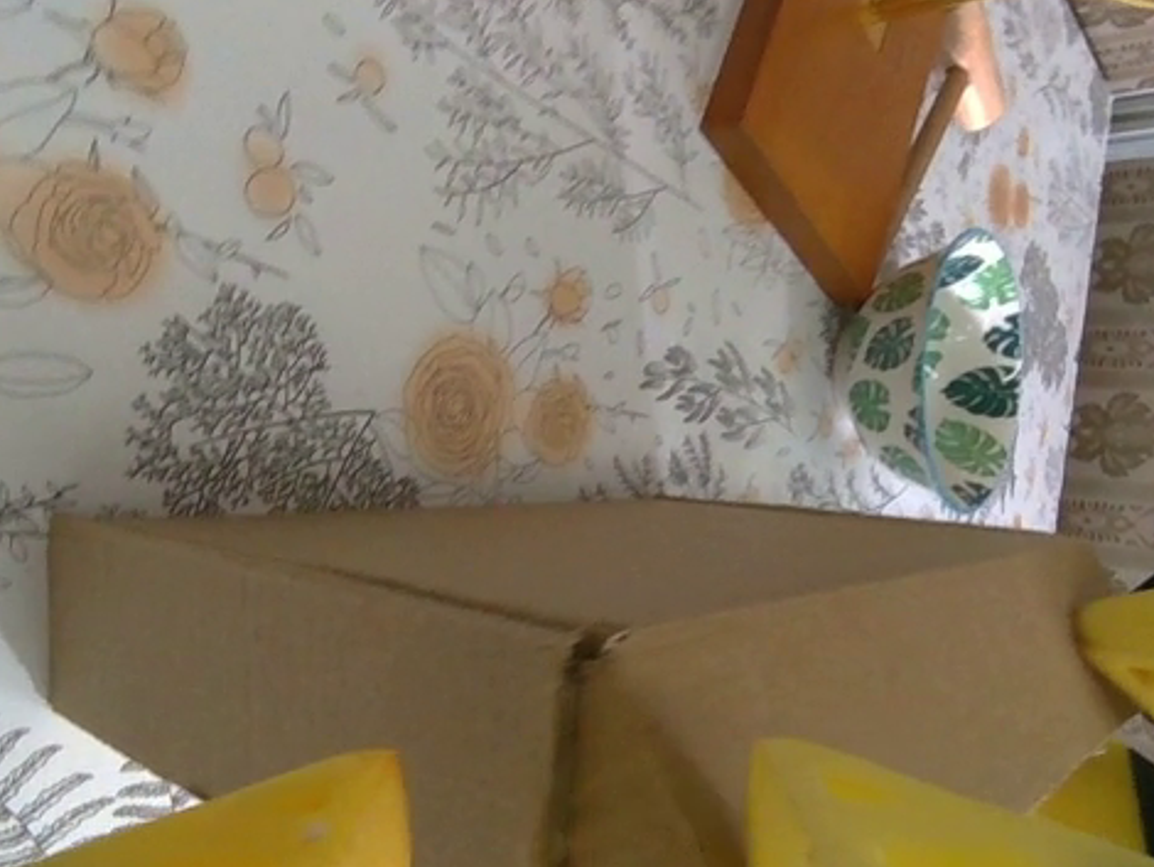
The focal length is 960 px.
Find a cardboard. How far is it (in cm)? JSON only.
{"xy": [570, 671], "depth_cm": 10.0}
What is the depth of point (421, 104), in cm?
25.1
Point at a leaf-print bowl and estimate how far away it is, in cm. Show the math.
Pixel: (921, 372)
Endpoints: (919, 482), (938, 254)
Apparent size = sqrt((938 - 919)^2 + (482 - 254)^2) = 229 px
Actual size ≈ 9.2 cm
Depth = focal length * actual size / apparent size = 960 * 9.2 / 229 = 38.6 cm
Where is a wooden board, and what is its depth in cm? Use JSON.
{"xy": [811, 114], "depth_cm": 36.7}
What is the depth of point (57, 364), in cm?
18.9
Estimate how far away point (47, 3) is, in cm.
18.3
